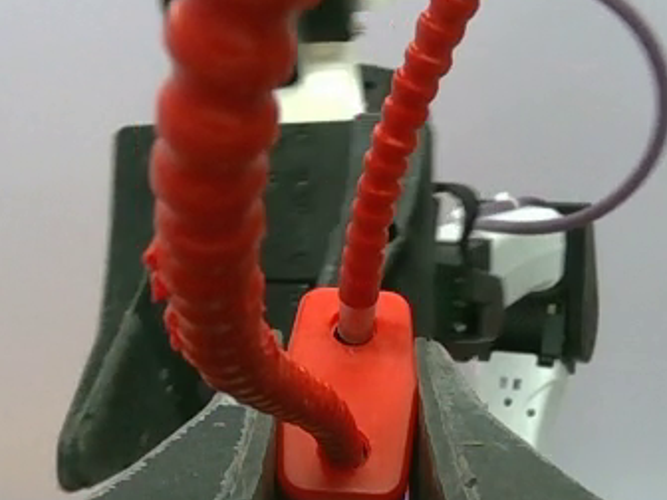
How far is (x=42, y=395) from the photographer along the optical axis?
92.3cm

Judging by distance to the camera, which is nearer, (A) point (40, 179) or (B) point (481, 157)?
(B) point (481, 157)

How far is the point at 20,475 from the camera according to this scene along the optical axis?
95.6 cm

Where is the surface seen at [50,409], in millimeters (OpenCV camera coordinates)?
(-302, 171, 927)

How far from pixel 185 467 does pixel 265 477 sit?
1.1 centimetres

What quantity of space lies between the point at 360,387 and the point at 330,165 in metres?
0.153

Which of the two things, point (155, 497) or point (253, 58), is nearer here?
point (253, 58)

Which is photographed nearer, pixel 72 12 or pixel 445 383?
pixel 445 383

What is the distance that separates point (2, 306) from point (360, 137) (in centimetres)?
73.2

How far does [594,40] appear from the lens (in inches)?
29.54

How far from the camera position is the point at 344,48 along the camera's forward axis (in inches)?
11.48

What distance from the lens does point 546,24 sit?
75.0 centimetres

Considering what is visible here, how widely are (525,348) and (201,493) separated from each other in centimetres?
53.9

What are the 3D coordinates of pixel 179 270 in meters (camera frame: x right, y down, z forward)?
(-0.011, 0.001, 0.062)

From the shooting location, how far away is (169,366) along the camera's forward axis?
0.239 m

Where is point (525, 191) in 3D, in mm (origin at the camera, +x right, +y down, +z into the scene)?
(179, -55, 799)

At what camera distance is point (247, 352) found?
0.072 metres

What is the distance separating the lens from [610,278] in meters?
0.814

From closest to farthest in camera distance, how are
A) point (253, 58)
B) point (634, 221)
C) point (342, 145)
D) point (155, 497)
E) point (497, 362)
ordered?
point (253, 58), point (155, 497), point (342, 145), point (497, 362), point (634, 221)

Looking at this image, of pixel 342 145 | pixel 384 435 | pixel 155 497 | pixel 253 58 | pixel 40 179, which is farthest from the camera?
pixel 40 179

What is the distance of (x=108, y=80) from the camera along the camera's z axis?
81.1 cm

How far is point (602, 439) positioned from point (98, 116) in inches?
23.44

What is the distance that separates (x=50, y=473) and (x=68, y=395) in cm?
10.1
